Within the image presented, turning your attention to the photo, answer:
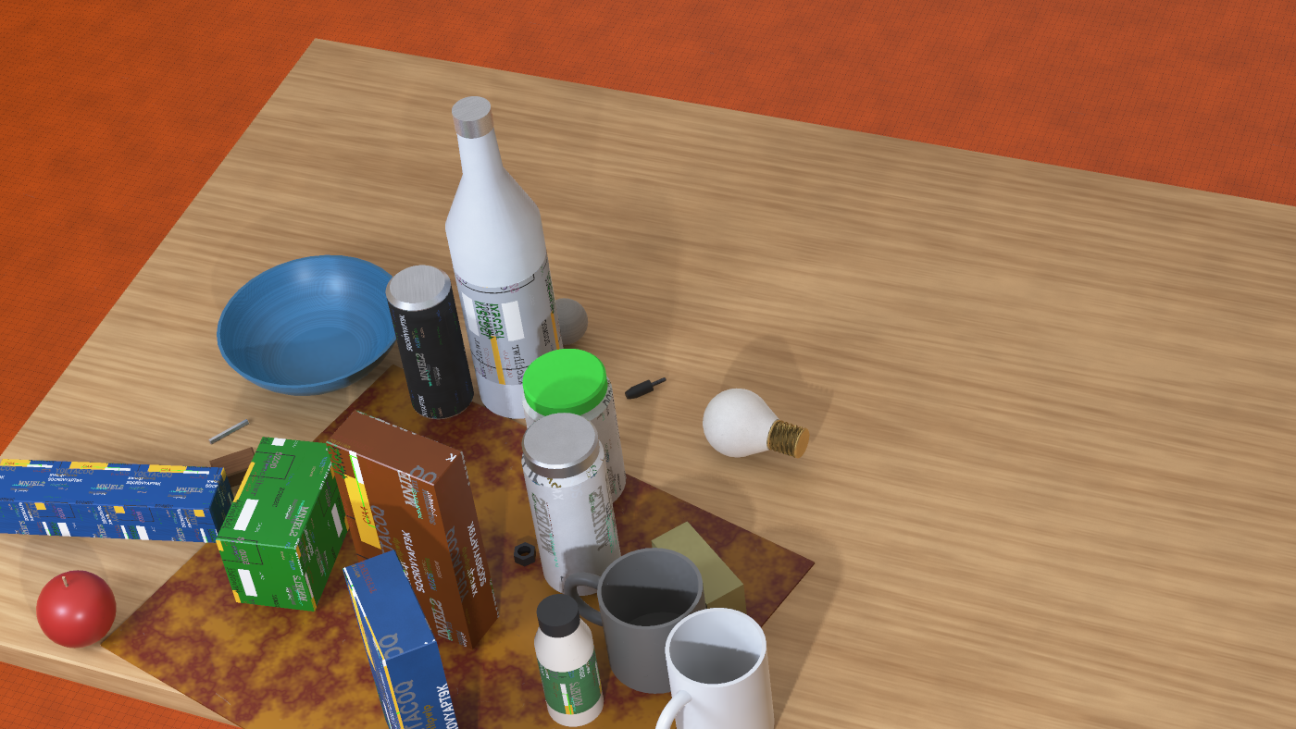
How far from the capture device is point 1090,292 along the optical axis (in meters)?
2.133

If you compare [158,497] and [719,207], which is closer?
[158,497]

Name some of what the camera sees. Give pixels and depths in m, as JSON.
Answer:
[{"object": "can", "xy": [429, 341], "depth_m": 2.032}, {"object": "box", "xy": [283, 526], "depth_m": 1.927}]

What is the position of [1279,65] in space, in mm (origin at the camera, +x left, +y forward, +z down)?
(-920, 3658, -436)

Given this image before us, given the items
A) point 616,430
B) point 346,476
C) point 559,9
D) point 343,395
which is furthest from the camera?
point 559,9

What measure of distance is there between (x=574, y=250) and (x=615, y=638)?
19.53 inches

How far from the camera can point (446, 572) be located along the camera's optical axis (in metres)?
1.862

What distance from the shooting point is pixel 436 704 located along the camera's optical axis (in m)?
1.744

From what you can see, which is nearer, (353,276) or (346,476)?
(346,476)

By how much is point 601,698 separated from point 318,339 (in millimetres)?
486

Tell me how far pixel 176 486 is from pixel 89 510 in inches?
2.86

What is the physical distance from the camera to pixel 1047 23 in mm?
3781

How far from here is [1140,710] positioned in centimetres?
182.1

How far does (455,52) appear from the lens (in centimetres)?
387.7

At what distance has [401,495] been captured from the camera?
182.3cm

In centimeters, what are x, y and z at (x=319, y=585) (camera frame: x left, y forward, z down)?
(25.7, 196.8, 17.3)

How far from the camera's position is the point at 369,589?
1.740m

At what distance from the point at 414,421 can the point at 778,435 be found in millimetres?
317
